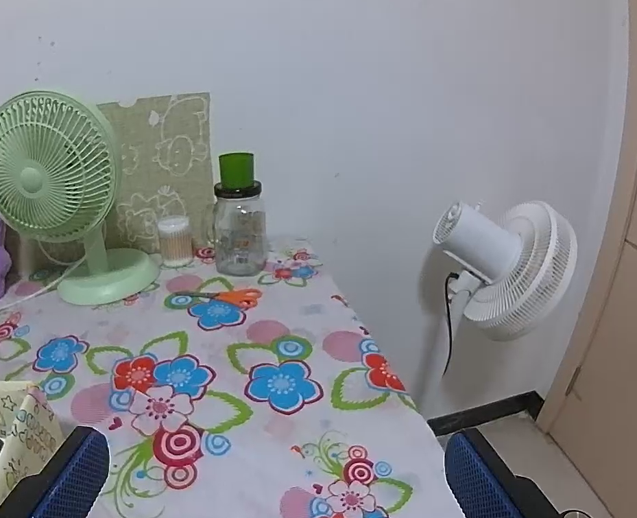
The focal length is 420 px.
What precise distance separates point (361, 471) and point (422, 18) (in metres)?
0.766

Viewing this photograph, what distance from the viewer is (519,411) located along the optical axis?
133.9cm

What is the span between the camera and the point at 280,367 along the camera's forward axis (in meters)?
0.457

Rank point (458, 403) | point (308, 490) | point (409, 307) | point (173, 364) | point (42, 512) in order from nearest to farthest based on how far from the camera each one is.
1. point (42, 512)
2. point (308, 490)
3. point (173, 364)
4. point (409, 307)
5. point (458, 403)

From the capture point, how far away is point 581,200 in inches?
39.12

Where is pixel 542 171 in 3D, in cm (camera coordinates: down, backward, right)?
(-22.6, -92.0, 55.1)

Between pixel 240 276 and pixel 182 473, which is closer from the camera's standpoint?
pixel 182 473

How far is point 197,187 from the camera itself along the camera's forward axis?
2.380ft

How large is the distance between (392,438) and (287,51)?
62.2 centimetres

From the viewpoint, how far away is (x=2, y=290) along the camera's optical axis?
57.5 cm

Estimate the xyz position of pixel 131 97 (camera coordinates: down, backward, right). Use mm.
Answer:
(-282, -628, -305)

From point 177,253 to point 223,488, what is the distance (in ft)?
1.501

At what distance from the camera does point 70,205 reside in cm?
46.7

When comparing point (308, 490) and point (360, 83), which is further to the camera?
point (360, 83)

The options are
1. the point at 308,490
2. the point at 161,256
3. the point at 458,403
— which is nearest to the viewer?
the point at 308,490

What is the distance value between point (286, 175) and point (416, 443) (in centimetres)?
54.0

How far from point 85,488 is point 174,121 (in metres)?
0.681

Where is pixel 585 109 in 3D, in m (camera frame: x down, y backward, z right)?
(-0.404, -0.884, 0.693)

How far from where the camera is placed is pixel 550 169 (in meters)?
0.925

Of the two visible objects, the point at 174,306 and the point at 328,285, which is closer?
the point at 174,306

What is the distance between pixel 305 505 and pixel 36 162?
48.3 cm

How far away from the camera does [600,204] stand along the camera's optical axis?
1.019m

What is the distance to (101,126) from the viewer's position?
447 mm
